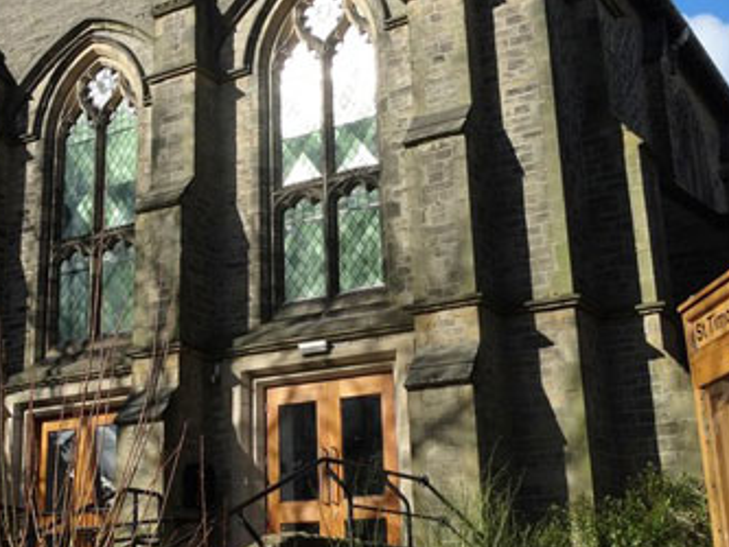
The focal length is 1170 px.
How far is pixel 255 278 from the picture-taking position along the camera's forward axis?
15473mm

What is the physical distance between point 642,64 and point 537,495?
29.0ft

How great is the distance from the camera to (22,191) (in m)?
18.0

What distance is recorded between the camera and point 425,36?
14525mm

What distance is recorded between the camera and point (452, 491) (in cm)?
1248

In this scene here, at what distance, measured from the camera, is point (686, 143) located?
21015 mm

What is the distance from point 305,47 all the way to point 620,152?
458 centimetres

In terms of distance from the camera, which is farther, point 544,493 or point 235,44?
point 235,44

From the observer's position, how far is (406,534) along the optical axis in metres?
13.0

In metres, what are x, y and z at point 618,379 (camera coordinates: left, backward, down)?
(-2.82, -13.67, 1.18)

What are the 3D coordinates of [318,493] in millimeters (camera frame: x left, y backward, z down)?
(574, -14329, 2653)

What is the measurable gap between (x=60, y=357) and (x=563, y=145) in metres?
7.77

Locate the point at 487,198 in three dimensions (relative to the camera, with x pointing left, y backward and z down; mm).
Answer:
(-1422, -14061, -900)

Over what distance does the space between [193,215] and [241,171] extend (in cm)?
104

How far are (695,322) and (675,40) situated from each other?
1487cm

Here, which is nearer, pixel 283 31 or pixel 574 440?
pixel 574 440

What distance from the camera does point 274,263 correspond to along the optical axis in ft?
51.1

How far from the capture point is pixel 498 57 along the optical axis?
47.6ft

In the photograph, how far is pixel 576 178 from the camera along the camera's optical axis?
14.3 meters

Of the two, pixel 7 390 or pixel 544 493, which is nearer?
pixel 544 493

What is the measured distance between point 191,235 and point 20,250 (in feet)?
12.9
